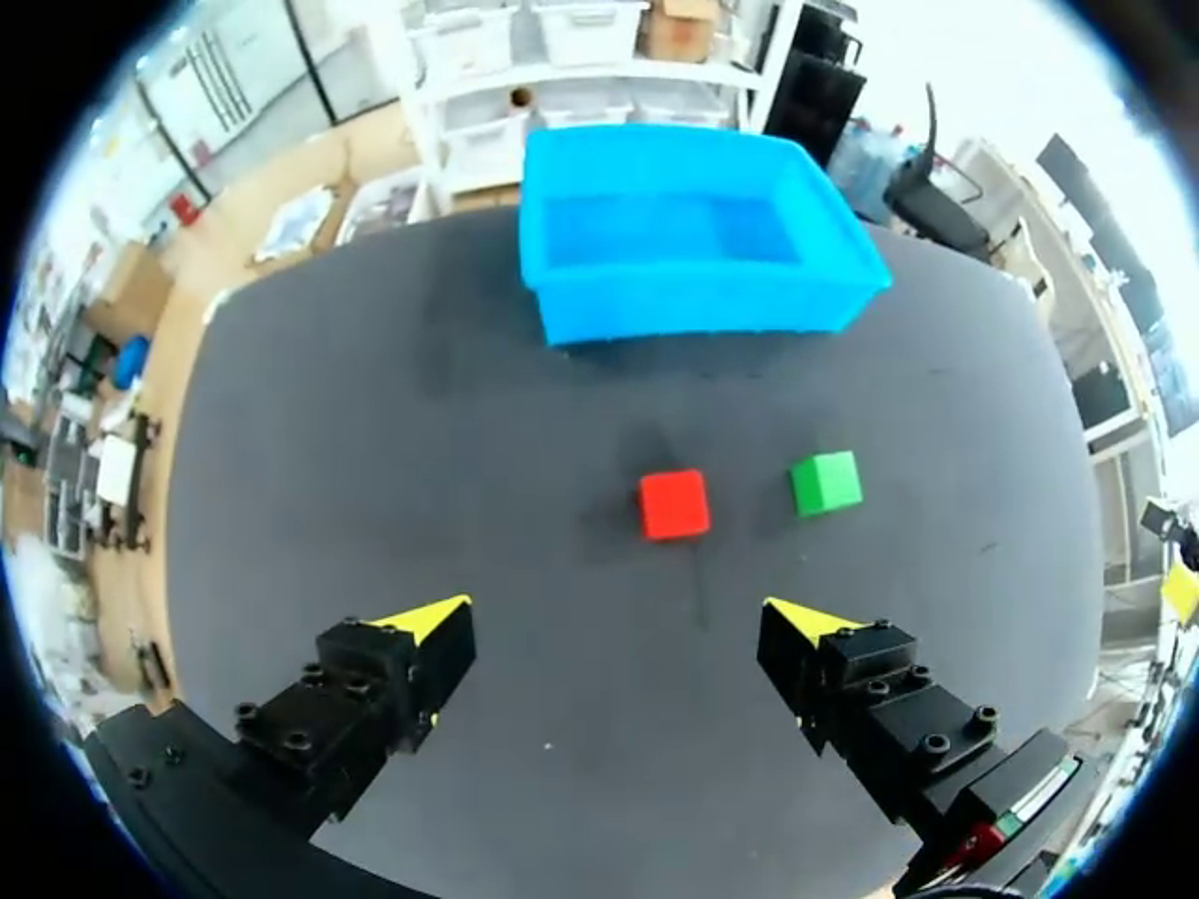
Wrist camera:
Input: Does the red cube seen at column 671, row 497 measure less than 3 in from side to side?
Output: Yes.
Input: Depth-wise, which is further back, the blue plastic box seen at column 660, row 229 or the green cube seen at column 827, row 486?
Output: The blue plastic box is more distant.
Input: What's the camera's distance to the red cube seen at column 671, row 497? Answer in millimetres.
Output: I'd say 192 mm.
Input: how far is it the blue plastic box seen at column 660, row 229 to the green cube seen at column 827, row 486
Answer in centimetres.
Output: Somewhere around 22.7 cm.
